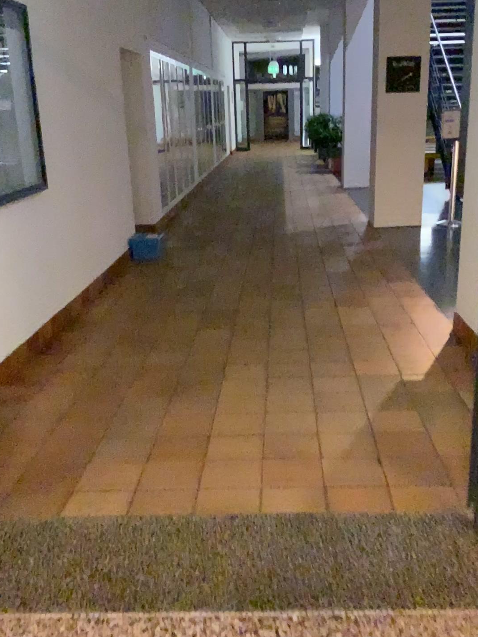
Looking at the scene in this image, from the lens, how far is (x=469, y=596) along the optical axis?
213 centimetres

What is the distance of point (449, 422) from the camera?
3.31 meters

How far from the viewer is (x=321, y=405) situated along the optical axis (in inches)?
140

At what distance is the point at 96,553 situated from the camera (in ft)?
8.00

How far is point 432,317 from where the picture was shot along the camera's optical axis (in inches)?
191

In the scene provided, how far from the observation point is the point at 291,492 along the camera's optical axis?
2750 millimetres

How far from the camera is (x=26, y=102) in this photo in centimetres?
455

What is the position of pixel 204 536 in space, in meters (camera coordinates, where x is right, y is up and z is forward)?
(-0.12, -0.76, 2.49)

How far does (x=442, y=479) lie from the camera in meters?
2.80

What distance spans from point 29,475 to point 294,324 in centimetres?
232

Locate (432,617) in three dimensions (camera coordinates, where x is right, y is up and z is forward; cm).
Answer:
(57, -87, 206)

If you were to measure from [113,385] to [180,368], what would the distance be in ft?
1.35

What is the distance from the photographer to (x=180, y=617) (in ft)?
6.98

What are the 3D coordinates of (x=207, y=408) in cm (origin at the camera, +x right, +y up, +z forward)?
(-16, -45, 356)

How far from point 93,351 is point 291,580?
2549mm
